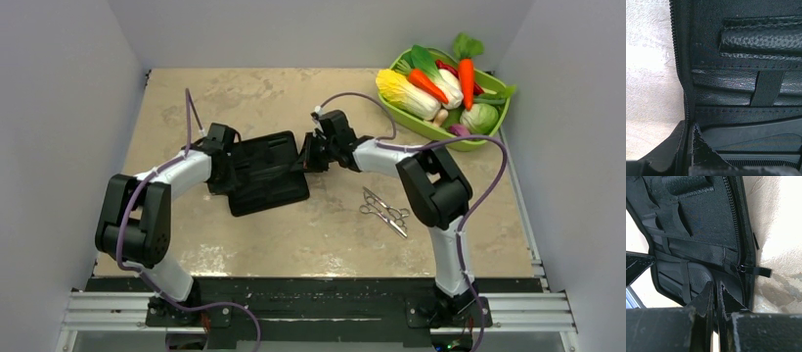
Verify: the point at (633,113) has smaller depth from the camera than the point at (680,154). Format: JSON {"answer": false}
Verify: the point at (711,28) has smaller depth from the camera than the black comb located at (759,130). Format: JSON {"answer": true}
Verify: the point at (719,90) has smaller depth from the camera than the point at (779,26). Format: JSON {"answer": false}
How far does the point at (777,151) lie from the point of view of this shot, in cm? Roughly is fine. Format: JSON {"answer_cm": 16}
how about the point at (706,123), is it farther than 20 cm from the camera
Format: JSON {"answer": false}
